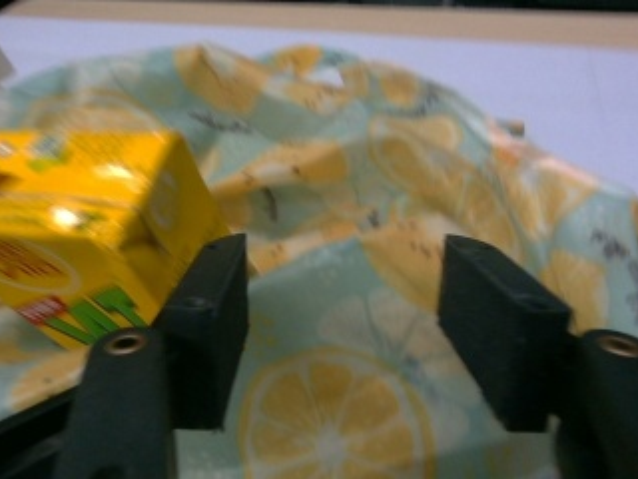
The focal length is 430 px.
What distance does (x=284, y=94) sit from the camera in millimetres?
156

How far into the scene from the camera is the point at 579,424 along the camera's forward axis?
65 mm

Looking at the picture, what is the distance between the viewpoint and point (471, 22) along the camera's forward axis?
355 millimetres

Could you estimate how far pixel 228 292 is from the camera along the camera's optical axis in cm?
7.5

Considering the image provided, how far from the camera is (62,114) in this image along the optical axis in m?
0.167

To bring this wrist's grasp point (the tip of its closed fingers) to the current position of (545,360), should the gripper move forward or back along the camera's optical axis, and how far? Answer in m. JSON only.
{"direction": "back", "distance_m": 0.042}

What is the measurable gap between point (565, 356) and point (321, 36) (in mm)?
354

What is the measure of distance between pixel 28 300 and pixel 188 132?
3.33 inches

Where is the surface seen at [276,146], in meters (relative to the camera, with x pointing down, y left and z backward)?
(-0.035, 0.016, -0.162)

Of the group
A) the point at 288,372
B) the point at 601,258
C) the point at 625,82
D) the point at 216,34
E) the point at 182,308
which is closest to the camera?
the point at 182,308

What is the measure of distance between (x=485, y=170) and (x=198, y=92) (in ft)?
0.364

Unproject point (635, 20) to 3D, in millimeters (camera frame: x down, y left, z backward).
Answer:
(-164, -237, -330)

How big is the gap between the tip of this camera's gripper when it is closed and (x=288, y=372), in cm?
3.0

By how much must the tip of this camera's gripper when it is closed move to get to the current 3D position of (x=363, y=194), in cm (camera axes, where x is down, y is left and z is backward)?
(-2.2, -1.1, -4.4)

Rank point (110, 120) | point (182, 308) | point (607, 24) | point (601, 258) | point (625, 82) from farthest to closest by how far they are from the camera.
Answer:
point (607, 24), point (625, 82), point (110, 120), point (601, 258), point (182, 308)

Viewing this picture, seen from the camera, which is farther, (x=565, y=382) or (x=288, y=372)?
(x=288, y=372)

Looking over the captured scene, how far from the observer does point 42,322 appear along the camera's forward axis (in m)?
0.134

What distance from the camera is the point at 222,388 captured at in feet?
0.232

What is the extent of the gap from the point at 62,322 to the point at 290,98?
105 mm

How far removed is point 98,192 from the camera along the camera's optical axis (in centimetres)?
10.3

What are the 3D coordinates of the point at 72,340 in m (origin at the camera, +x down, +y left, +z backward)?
(0.032, 0.078, -0.135)

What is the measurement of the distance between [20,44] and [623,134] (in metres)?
0.537

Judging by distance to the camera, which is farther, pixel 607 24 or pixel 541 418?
pixel 607 24

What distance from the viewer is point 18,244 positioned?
4.09 inches

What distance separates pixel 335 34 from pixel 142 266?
32.0 centimetres

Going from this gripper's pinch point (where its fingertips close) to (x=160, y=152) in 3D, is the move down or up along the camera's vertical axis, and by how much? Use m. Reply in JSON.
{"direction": "up", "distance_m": 0.029}

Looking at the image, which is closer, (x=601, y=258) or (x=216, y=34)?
(x=601, y=258)
